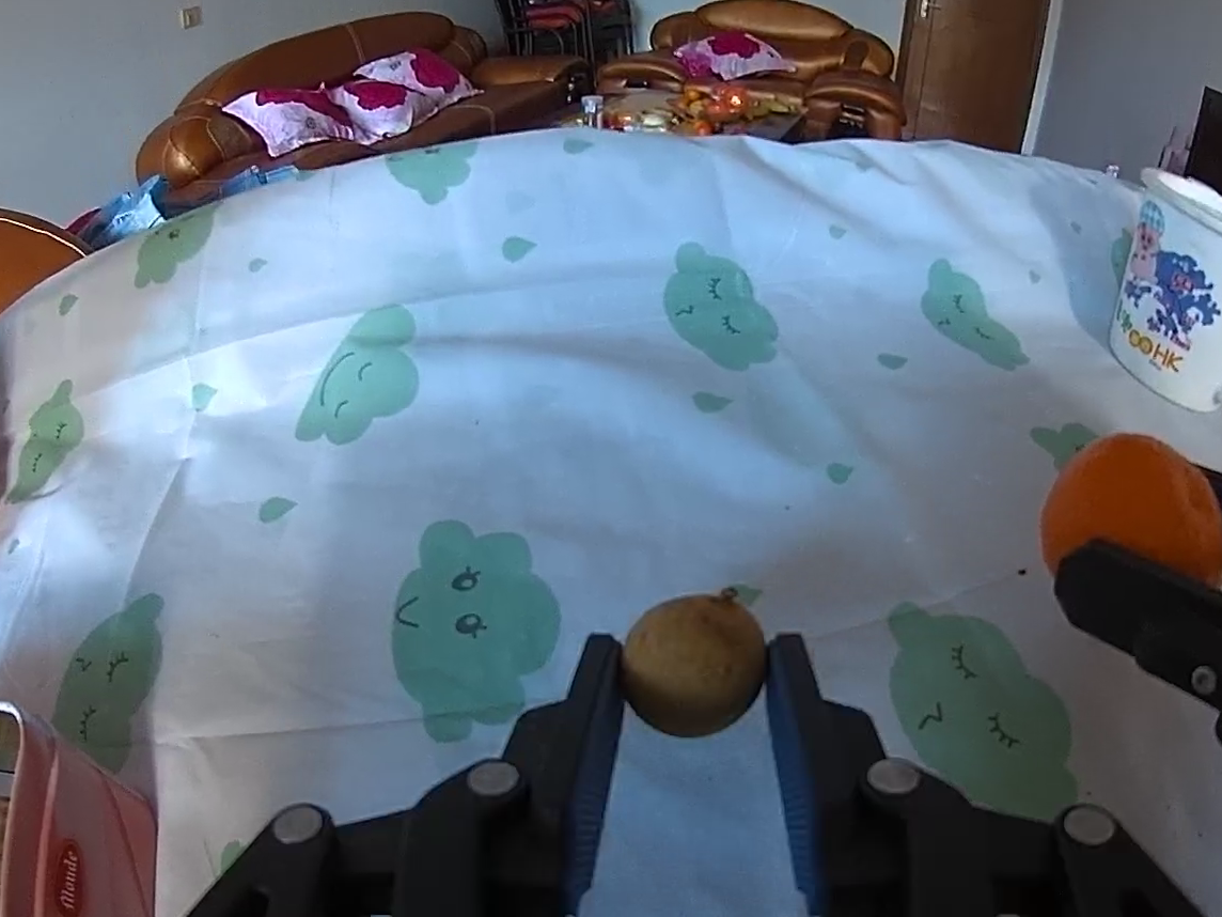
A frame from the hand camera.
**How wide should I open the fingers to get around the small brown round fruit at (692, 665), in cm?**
2.5 centimetres

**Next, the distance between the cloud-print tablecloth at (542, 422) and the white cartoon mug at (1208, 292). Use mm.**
284 millimetres

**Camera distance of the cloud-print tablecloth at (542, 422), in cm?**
21.0 centimetres

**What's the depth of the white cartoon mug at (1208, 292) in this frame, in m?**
0.212 metres

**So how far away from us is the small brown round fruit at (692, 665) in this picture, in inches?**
4.1 inches

